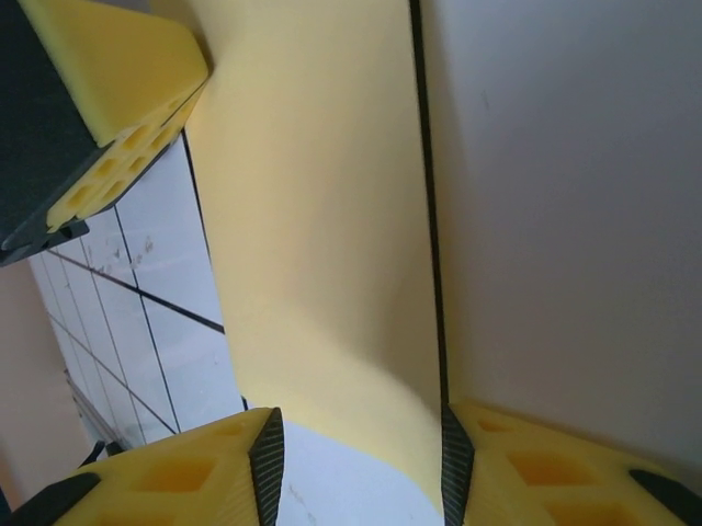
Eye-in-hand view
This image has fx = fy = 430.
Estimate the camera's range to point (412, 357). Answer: 0.101 meters
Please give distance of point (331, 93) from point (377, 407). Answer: 0.080 meters
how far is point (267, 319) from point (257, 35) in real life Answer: 0.084 meters
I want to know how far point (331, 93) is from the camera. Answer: 0.095 meters
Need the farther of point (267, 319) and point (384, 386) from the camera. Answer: point (267, 319)
